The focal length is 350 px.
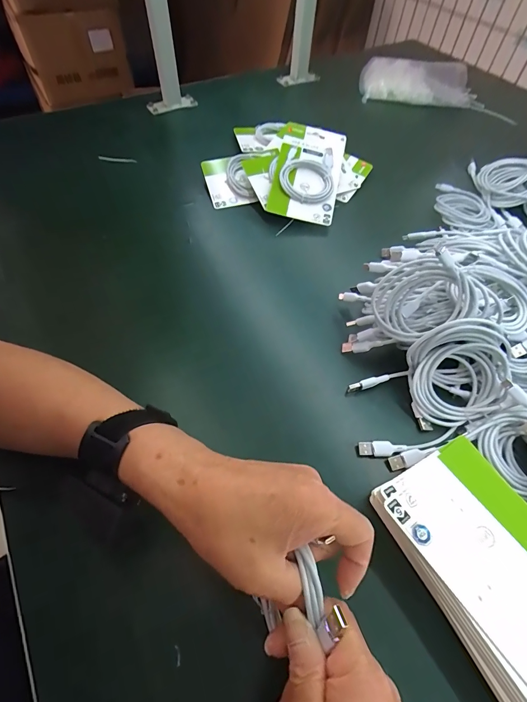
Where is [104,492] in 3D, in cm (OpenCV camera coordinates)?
(-11.7, 10.5, 25.7)

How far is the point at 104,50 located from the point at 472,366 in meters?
1.692

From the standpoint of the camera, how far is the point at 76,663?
241mm

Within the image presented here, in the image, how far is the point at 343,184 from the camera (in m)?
0.542

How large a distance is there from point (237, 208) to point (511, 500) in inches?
19.39

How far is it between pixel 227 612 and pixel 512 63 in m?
0.807

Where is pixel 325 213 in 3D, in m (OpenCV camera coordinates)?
(0.091, -0.201, 0.506)

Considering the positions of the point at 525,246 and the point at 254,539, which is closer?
the point at 254,539

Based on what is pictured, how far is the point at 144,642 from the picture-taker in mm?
254

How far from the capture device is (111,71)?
1.418 metres

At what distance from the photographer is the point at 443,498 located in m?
0.283

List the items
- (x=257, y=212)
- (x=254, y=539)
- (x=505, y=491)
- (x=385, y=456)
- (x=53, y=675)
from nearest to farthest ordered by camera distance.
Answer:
(x=254, y=539) < (x=53, y=675) < (x=505, y=491) < (x=385, y=456) < (x=257, y=212)

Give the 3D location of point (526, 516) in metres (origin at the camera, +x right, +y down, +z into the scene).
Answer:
(0.210, 0.133, 0.278)

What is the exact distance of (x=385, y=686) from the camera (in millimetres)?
189

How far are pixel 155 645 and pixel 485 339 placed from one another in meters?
0.371

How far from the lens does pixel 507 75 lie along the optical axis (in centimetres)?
54.2

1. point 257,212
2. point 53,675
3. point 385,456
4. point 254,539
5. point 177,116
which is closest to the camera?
point 254,539

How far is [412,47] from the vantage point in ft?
2.204

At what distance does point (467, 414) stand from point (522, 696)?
206 millimetres

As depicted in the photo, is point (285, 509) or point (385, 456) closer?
point (285, 509)

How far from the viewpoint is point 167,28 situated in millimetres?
508

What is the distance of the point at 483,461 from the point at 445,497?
5.1 cm
